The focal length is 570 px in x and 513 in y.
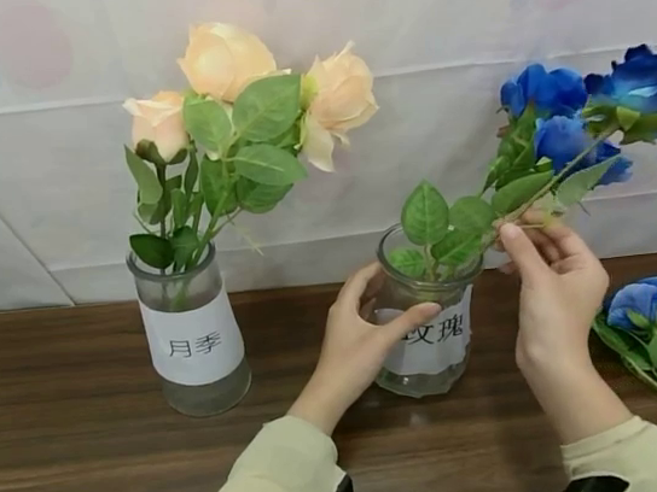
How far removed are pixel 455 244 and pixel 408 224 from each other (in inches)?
1.78

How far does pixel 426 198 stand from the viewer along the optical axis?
0.475m

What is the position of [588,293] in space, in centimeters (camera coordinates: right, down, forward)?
(18.0, 3.7, 38.7)

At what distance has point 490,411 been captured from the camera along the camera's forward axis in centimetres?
54.8

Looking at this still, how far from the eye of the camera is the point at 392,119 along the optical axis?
547mm

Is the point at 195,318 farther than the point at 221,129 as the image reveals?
Yes

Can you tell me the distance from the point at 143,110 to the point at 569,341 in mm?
343

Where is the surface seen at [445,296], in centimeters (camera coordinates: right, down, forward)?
(9.7, 4.6, 46.9)

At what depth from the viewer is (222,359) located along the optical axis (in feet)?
1.648

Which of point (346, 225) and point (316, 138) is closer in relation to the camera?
point (316, 138)

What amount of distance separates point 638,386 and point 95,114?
1.973ft

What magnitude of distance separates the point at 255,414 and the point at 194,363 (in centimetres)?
11.1

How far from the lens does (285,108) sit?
39.5 centimetres

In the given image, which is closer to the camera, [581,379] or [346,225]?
[581,379]

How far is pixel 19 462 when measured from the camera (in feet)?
1.699

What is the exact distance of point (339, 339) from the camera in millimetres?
473

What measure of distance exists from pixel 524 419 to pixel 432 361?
4.72 inches

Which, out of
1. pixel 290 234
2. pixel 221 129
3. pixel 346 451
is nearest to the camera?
pixel 221 129

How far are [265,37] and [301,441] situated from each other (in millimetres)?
351

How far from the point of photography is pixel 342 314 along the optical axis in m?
0.491

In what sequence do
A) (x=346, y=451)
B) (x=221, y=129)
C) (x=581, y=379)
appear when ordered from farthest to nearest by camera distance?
(x=346, y=451) → (x=221, y=129) → (x=581, y=379)

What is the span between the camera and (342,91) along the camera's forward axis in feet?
1.323

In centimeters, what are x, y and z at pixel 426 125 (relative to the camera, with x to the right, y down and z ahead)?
(9.5, -12.9, 54.9)
